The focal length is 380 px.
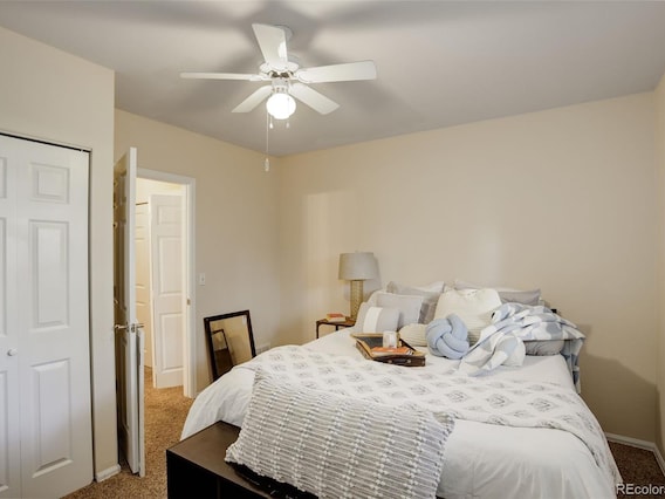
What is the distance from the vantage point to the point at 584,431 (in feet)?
4.73

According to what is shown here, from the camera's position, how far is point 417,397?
1.71m

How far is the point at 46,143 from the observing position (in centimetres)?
202

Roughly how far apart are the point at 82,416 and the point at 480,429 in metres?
2.16

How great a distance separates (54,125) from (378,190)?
273 cm

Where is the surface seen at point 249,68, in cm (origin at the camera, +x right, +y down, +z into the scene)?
(-51, -111, 230)

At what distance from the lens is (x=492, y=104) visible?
296cm

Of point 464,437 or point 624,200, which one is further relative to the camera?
point 624,200

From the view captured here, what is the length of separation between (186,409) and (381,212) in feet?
8.57

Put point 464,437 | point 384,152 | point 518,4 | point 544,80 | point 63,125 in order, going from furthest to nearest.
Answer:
point 384,152
point 544,80
point 63,125
point 518,4
point 464,437

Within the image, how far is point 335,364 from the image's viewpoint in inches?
85.2

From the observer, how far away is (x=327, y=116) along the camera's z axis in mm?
3151

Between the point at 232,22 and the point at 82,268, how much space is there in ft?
5.26

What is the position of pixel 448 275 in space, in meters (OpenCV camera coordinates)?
(1.05, 0.24, 3.48)

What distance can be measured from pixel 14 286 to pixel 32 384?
1.76 ft

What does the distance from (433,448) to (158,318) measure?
11.4ft

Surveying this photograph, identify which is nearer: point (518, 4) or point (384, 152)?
point (518, 4)

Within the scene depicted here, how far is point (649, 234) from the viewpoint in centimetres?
276

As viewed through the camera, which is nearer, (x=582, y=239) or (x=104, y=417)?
(x=104, y=417)

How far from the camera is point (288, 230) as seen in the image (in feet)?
14.7

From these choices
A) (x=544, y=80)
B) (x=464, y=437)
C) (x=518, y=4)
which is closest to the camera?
(x=464, y=437)

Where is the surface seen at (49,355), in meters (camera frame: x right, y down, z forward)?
(-1.56, 0.59, 2.02)

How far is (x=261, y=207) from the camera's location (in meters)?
4.31
